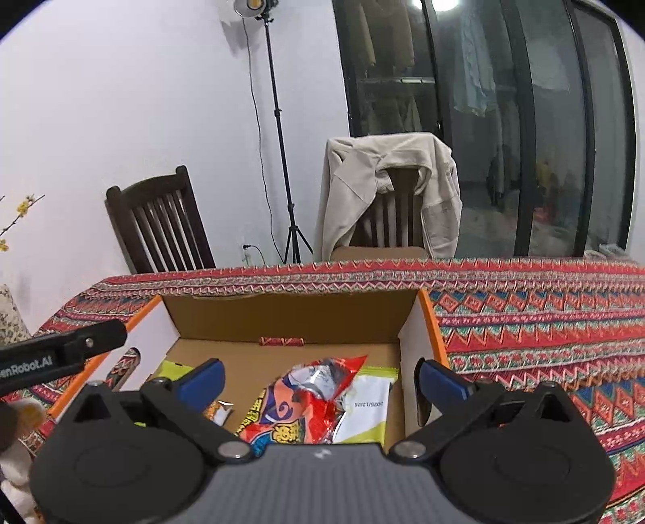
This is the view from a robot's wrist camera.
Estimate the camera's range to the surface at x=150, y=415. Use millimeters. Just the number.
74
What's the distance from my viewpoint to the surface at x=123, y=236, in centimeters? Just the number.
69.4
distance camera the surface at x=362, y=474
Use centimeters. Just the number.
4.9
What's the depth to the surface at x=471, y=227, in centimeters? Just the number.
202.3
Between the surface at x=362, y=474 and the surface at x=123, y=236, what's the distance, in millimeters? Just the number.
880
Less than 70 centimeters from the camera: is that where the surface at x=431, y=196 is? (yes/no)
no
